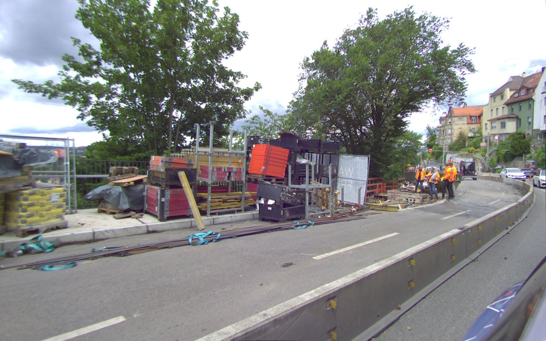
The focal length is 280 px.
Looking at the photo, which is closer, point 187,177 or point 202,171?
point 187,177

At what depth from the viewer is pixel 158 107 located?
455 inches

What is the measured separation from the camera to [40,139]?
7205 millimetres

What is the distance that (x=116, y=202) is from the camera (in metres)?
6.96

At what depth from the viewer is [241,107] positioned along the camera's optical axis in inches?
426

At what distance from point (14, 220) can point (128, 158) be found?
4517 mm

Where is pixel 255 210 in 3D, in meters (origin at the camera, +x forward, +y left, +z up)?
(8.45, 0.41, -1.26)

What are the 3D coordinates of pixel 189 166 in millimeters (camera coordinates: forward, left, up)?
(7189, 2037, 13)

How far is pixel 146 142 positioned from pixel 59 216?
4559 millimetres

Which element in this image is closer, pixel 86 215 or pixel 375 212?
pixel 86 215

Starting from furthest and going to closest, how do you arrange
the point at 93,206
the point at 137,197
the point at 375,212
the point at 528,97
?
the point at 528,97
the point at 375,212
the point at 93,206
the point at 137,197

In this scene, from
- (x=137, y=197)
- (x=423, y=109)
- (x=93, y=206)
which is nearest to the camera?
(x=137, y=197)

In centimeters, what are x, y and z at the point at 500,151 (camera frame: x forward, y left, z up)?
(6484, -5297, 344)

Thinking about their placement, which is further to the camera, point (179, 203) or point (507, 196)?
point (507, 196)

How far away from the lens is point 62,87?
28.1 feet

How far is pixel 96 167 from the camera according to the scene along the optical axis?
9.67 metres

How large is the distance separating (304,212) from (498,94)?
3556 inches

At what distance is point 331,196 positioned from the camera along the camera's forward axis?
30.1 feet

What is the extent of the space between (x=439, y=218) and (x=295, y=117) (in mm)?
16220

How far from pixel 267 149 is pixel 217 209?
257cm

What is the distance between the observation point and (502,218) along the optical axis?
20.8 feet

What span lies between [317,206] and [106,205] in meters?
6.34

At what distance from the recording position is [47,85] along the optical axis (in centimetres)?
865
